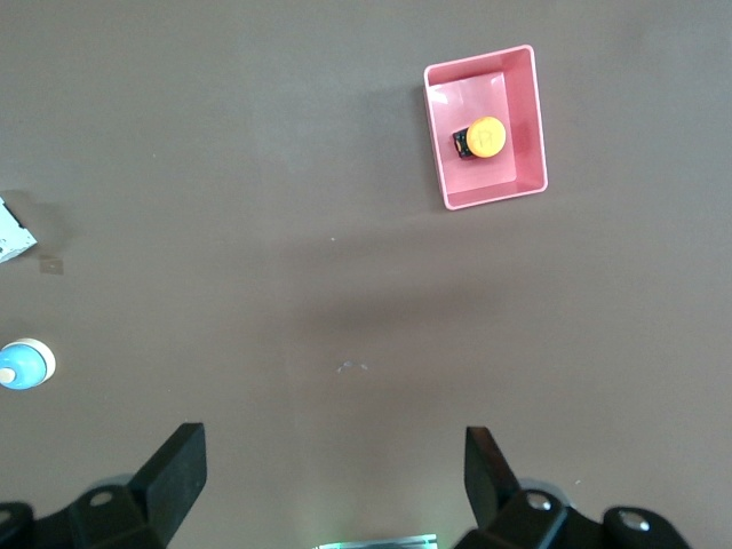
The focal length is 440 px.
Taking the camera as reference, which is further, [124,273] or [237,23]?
[124,273]

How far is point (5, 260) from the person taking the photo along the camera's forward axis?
520mm

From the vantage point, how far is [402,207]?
53.6 centimetres

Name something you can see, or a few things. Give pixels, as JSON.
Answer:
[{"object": "bin", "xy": [440, 161]}]

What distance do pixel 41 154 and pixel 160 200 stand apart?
0.145 meters

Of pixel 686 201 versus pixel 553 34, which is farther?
pixel 686 201

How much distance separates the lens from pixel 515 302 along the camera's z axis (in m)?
0.567

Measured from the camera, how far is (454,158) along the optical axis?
522 millimetres

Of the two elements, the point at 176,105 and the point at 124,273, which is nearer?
the point at 176,105

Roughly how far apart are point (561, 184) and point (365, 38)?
28.4 centimetres

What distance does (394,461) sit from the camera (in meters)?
0.625

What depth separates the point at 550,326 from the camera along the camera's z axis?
0.576 meters

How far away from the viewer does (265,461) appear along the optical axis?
24.53 inches

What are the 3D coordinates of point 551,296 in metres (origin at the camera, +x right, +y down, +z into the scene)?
(0.235, 0.026, 0.566)

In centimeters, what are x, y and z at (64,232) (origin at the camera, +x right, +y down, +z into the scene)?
(-37.4, -5.4, 53.9)

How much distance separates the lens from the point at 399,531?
655 mm

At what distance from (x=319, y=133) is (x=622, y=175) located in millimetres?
366

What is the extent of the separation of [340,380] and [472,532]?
1.693 ft
